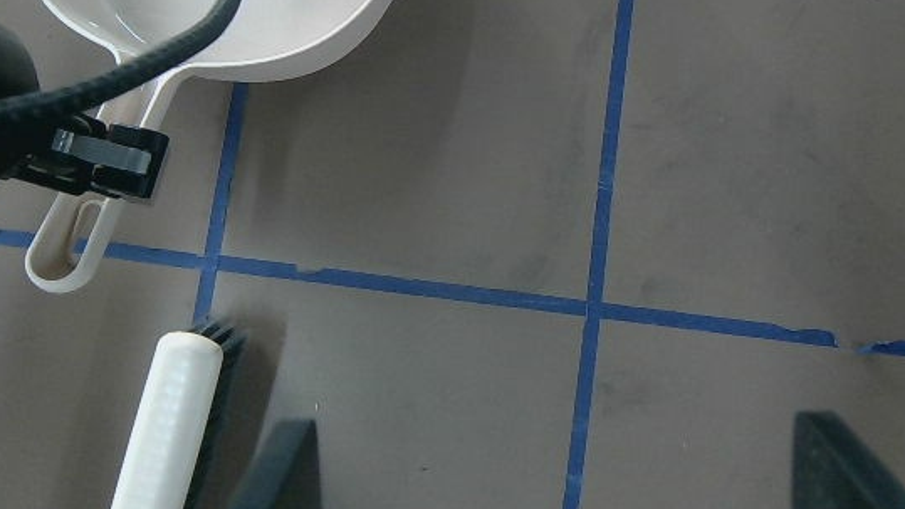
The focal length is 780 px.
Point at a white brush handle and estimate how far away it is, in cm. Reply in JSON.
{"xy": [182, 378], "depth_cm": 43.1}
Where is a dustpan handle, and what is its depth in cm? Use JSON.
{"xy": [56, 267], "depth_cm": 39.2}
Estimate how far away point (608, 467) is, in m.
0.479
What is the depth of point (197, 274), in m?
0.491
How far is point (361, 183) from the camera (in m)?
0.497
